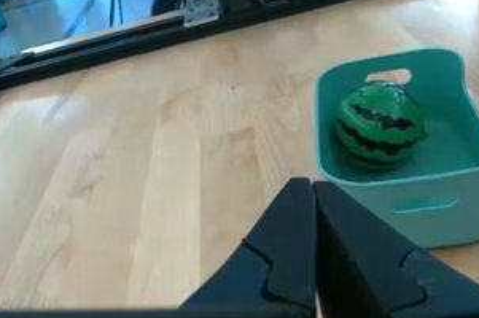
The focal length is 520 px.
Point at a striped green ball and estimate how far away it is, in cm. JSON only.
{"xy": [377, 124], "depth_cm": 33.8}
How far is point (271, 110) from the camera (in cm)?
48.3
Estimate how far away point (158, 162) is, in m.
0.447
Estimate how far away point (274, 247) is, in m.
0.075
